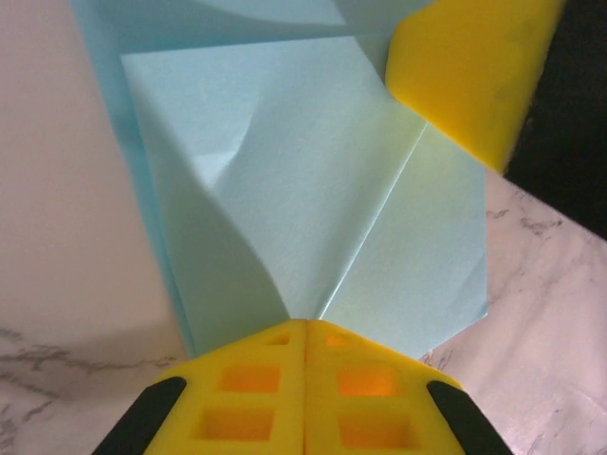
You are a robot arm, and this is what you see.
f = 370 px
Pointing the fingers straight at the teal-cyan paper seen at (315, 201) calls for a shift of 0.2 centimeters to the right and 3.5 centimeters up.
